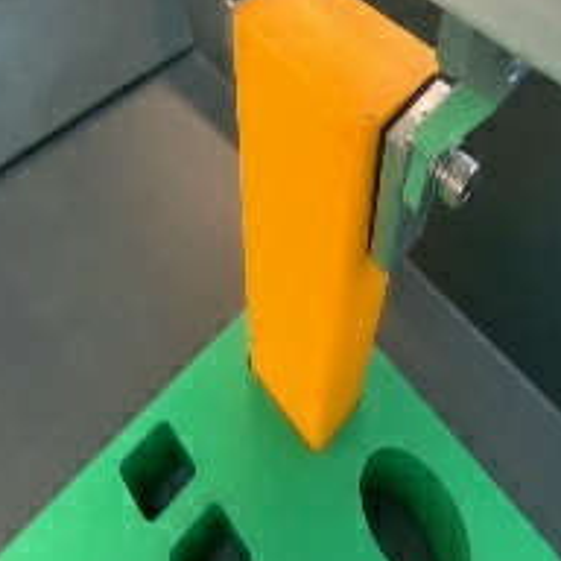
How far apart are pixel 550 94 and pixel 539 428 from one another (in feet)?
0.484

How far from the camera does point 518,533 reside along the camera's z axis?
0.198 meters

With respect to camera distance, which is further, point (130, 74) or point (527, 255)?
point (130, 74)

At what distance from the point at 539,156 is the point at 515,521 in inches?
5.65

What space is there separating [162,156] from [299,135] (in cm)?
26.5

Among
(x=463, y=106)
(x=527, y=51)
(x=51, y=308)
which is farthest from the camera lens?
(x=51, y=308)

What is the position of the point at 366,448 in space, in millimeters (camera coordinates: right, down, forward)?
(41, 60, 215)

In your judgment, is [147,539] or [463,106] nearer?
[463,106]

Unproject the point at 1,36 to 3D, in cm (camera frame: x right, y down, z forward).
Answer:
(-20.9, -13.8, 34.7)

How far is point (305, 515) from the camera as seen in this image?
20.1 centimetres

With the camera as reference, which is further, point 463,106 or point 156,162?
point 156,162

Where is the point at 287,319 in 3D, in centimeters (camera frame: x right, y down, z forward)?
(0.3, 1.1, 17.1)

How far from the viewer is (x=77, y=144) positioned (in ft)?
1.194

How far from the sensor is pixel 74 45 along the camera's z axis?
0.370m

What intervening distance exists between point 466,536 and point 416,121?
0.159 m

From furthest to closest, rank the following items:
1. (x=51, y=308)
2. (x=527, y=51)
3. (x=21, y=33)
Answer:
(x=21, y=33), (x=51, y=308), (x=527, y=51)

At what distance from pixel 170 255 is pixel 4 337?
0.108 m

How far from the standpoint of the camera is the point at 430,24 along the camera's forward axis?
240 millimetres

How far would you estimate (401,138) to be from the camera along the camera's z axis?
3.97 inches

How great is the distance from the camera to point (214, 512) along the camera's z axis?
210mm

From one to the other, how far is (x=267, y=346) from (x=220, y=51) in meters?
0.265

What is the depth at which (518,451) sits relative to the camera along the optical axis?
264 millimetres

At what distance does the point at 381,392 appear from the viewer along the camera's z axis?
22.6 cm
